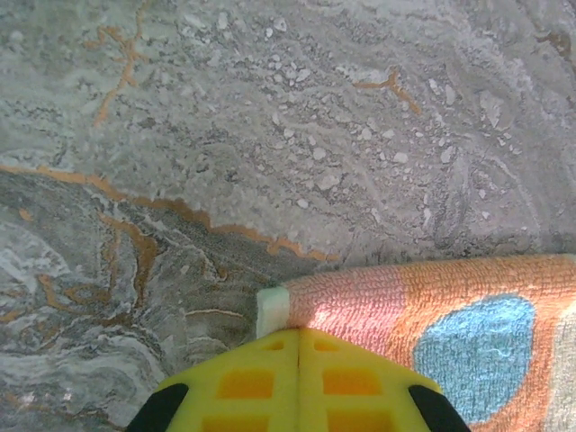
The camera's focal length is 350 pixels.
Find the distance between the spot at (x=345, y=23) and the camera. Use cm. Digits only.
8.9
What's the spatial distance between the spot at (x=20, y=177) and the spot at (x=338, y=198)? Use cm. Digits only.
7.2
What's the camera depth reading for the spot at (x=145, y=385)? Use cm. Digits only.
8.5
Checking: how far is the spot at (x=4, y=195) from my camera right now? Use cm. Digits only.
7.2
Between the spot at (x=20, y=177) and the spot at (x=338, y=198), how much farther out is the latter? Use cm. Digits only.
2.2
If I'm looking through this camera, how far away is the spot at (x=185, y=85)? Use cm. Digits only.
8.0
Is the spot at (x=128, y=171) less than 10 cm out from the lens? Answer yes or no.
yes
